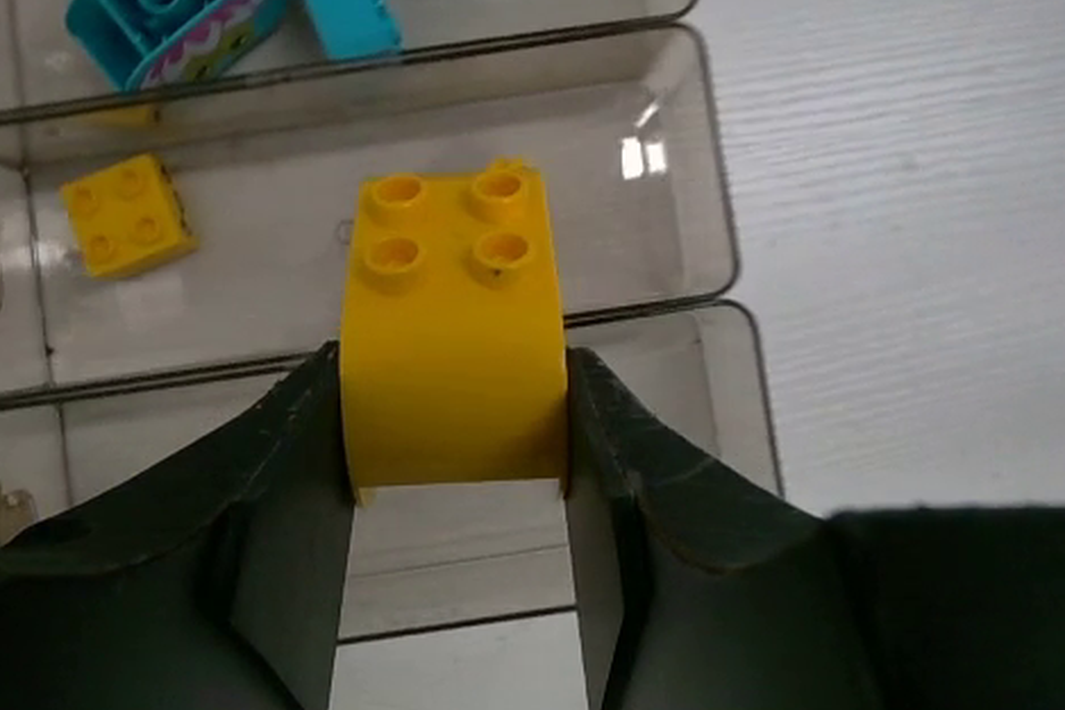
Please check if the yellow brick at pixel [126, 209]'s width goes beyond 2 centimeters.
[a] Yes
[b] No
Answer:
a
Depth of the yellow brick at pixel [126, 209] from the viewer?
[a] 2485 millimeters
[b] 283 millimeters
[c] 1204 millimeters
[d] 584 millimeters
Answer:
b
